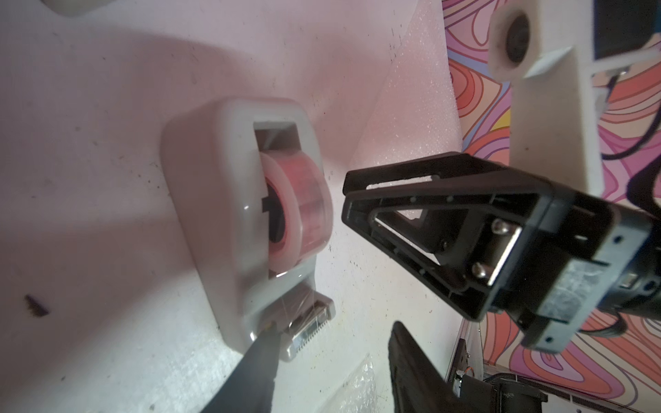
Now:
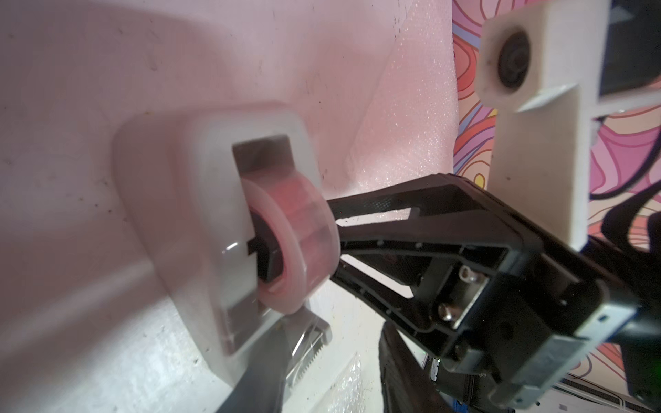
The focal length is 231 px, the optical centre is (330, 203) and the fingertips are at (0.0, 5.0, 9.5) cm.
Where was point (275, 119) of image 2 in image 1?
[286, 109]
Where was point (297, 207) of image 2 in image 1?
[301, 179]
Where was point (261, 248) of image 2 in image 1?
[272, 210]
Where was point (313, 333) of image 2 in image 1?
[317, 308]
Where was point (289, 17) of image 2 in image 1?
[297, 44]
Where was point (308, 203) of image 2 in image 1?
[310, 178]
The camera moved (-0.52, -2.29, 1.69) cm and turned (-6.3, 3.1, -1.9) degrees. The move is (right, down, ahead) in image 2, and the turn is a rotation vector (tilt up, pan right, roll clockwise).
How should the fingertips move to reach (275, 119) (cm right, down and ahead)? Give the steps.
Match in image 1: (286, 109)
Lens distortion: small
Corrected for the turn = (286, 109) rotated by (6.3, -3.1, 1.9) degrees = (274, 75)
Parallax in y = 75 - 119 = -44 px
Pixels from centre = 75 - 203 = -128 px
Depth = (focal length * move down - pixels from centre * move ahead) / parallax = (231 * (-2.29) - (-128) * 1.69) / (-44) = (-528.99 - (-216.32)) / (-44) = -312.67 / (-44) = 7.1 cm
Right of the camera ≈ -1.7 cm
Down from the camera ≈ -2.4 cm
Offset = (right, down, depth) - fingertips = (-1.7, -2.4, 7.1) - (0.0, 5.0, 9.5) = (-1.7, -7.4, -2.4) cm
If I closed now, would that point be between the fingertips? no
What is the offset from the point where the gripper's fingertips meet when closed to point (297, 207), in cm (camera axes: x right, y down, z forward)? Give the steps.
Match in image 1: (301, 179)
Lens distortion: small
Corrected for the turn = (301, 179) rotated by (6.3, -3.1, 1.9) degrees = (289, 151)
Parallax in y = 151 - 207 = -56 px
Pixels from centre = 151 - 203 = -52 px
Depth = (focal length * move down - pixels from centre * move ahead) / parallax = (231 * (-2.29) - (-52) * 1.69) / (-56) = (-528.99 - (-87.88)) / (-56) = -441.11 / (-56) = 7.9 cm
Right of the camera = (x - centre x) * depth / focal length = (297 - 330) * 7.9 / 231 = -1.1 cm
Down from the camera = (y - centre y) * depth / focal length = (207 - 203) * 7.9 / 231 = 0.1 cm
Offset = (right, down, depth) - fingertips = (-1.1, 0.1, 7.9) - (0.0, 5.0, 9.5) = (-1.1, -4.9, -1.6) cm
If I closed now, would that point be between the fingertips? no
